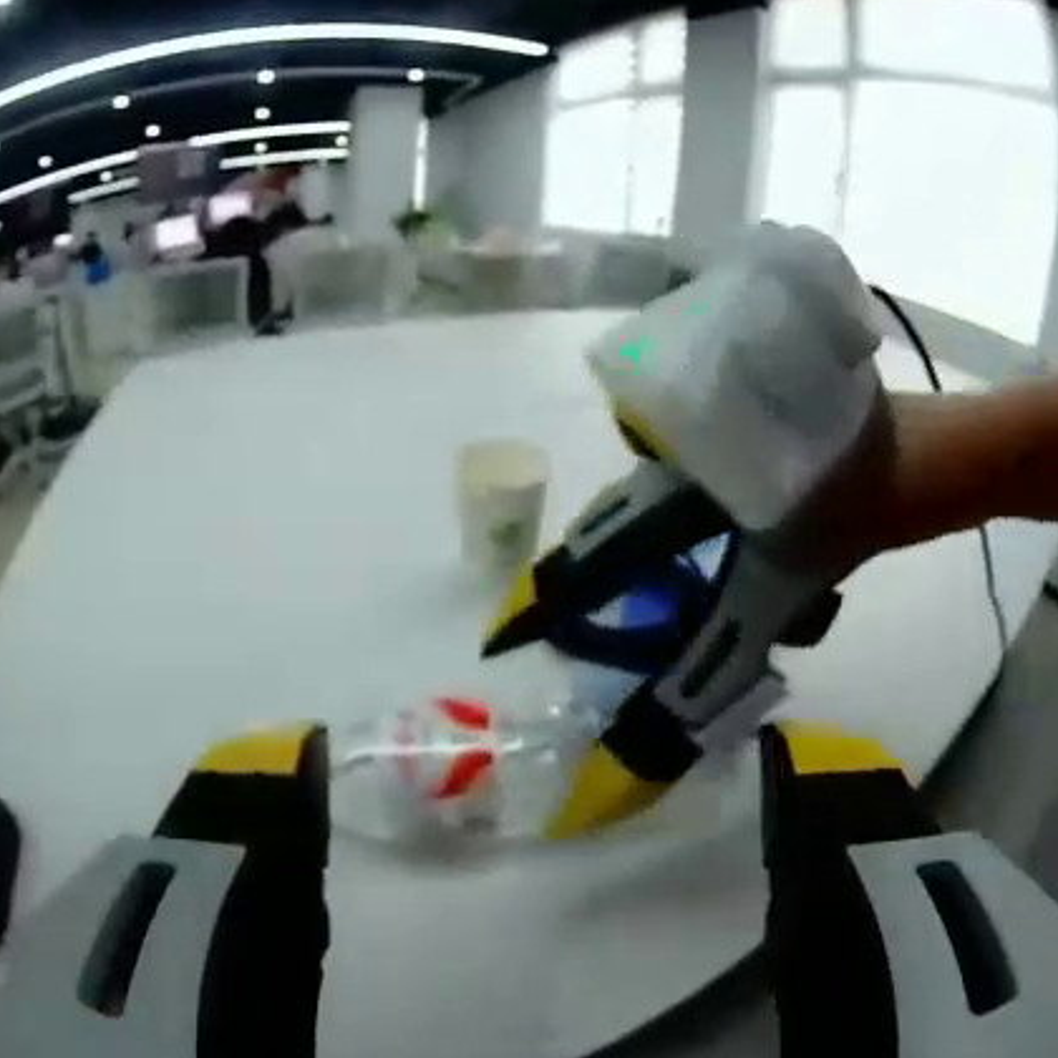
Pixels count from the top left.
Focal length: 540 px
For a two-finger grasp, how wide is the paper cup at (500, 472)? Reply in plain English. The real width of the paper cup at (500, 472) is roughly 2.0 inches.
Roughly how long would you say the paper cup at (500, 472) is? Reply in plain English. The longest measurement of the paper cup at (500, 472) is around 3.6 inches.
